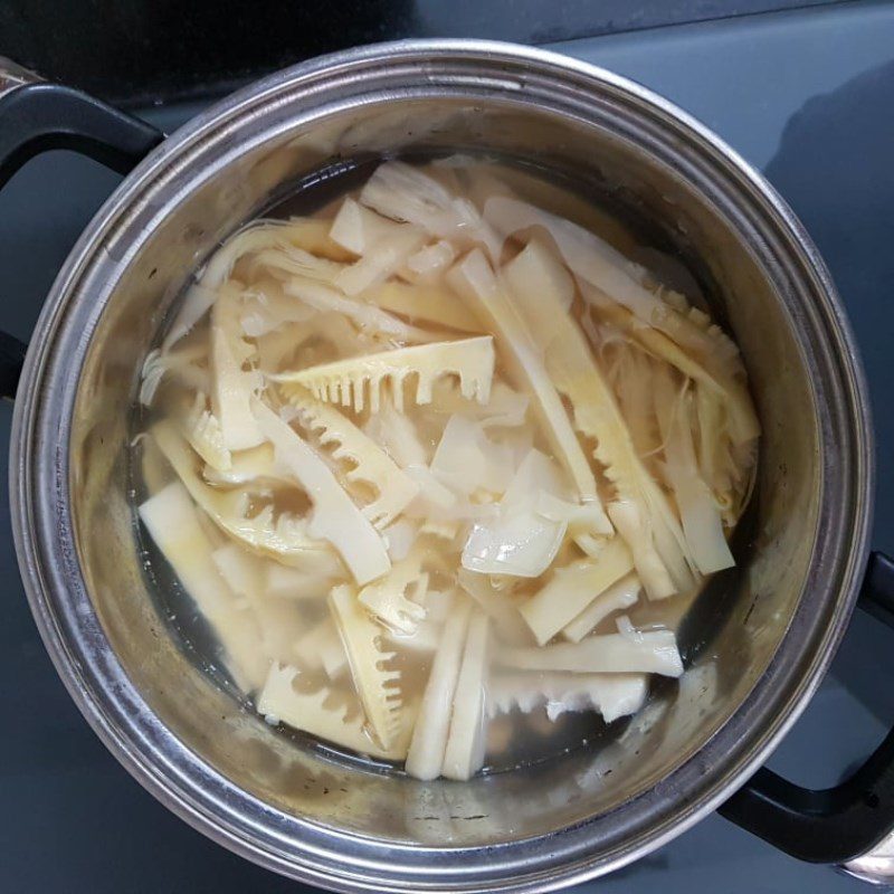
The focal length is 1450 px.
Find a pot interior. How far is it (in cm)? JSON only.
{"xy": [707, 626], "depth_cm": 40.7}
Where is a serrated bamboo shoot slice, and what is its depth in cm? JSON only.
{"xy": [595, 409], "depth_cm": 39.7}
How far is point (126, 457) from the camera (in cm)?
41.0
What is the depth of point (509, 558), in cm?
39.6
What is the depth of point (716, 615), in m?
0.406
